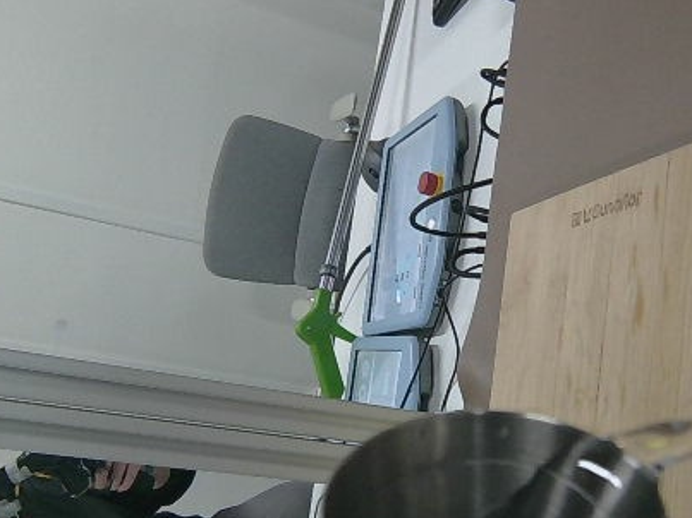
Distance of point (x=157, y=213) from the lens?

2.514 m.

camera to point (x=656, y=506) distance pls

0.166 m.

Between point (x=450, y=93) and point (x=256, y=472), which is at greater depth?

Point (x=450, y=93).

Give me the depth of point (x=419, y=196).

1.037 m.

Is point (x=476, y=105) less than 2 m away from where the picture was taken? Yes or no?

Yes.

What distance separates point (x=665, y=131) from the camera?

0.481 m.

